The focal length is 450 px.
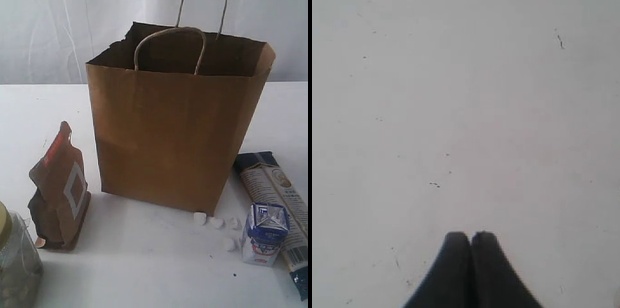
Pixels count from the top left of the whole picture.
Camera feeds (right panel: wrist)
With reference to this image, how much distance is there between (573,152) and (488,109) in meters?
0.09

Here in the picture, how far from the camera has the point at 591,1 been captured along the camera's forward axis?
50.4cm

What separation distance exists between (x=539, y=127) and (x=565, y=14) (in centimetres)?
19.0

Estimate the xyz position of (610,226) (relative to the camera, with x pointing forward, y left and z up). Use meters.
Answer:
(0.285, -0.091, -0.046)

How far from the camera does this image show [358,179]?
333 mm

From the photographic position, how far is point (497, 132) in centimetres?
36.1

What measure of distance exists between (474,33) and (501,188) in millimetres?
225

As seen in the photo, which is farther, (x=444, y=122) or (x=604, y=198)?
(x=444, y=122)

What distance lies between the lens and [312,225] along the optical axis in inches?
11.95

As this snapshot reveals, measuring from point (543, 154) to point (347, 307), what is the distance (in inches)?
6.82

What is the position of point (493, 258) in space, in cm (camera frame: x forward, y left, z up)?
(10.0, -0.6, -2.3)

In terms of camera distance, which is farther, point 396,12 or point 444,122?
point 396,12

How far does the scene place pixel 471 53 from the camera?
1.479ft

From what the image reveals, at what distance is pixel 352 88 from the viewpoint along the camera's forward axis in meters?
0.42

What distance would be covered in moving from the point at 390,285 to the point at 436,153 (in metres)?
0.12

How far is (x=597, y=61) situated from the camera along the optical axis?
0.42 metres

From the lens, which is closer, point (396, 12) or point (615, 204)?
point (615, 204)

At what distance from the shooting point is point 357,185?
1.078ft

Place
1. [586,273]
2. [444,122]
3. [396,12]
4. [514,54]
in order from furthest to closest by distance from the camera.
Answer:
[396,12], [514,54], [444,122], [586,273]

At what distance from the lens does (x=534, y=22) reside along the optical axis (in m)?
0.48

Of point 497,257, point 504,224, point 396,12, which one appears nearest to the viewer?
point 497,257

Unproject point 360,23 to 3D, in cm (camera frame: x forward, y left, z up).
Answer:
(51.5, 12.1, 15.1)

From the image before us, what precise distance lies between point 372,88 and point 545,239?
0.23 meters
